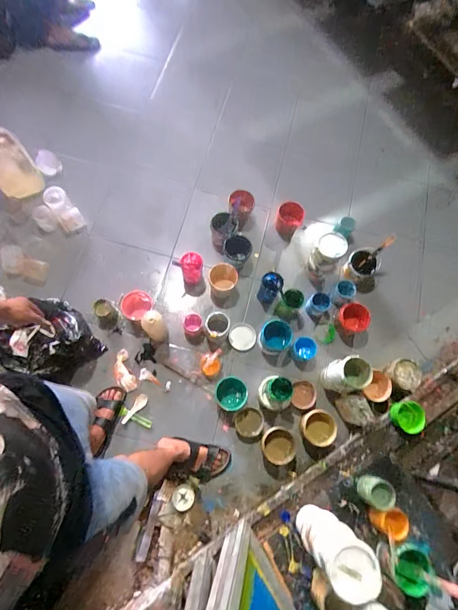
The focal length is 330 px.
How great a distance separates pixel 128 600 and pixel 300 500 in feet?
2.188

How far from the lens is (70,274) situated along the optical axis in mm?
1484

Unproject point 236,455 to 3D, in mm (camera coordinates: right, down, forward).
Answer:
(30, 594, 1309)

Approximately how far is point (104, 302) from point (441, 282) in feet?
5.172

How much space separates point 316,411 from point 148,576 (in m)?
0.833

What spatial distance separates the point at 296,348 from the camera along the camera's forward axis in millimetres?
1439

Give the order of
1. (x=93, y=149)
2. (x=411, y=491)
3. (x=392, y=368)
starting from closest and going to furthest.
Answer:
(x=411, y=491)
(x=392, y=368)
(x=93, y=149)

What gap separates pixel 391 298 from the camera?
60.44 inches

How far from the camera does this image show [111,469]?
2.337ft

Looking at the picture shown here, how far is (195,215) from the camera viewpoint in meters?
1.622

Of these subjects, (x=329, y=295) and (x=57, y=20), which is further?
(x=57, y=20)

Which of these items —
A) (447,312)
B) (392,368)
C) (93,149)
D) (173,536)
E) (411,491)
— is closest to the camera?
(411,491)

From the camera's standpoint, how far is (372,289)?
1545mm

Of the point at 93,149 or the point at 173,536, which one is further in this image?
the point at 93,149

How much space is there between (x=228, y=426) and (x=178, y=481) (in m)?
0.279

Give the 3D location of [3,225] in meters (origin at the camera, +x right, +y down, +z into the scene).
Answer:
(-0.983, -0.345, 1.443)

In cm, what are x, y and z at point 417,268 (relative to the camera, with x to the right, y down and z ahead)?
(91.1, -17.4, 160.2)

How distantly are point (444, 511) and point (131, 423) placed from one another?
1.106 m

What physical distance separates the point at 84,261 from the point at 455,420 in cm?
165.2

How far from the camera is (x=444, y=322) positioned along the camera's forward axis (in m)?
1.508

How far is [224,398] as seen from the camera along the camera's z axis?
1355 millimetres

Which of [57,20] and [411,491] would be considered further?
[57,20]

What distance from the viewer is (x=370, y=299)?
1.526 m
